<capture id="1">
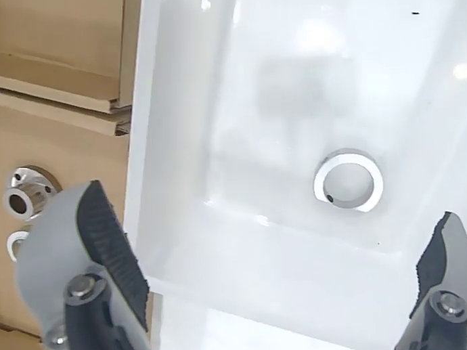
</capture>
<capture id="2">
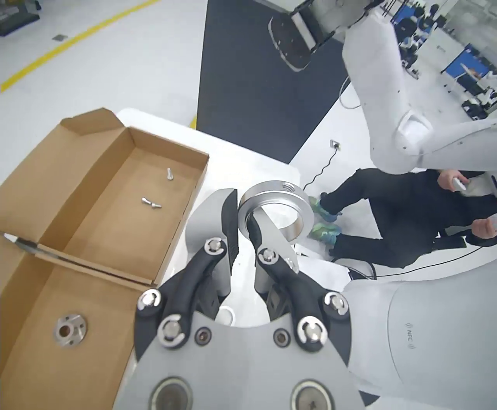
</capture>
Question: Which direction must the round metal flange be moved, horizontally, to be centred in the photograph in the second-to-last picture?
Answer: left

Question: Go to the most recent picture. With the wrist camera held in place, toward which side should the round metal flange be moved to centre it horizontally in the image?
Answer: right

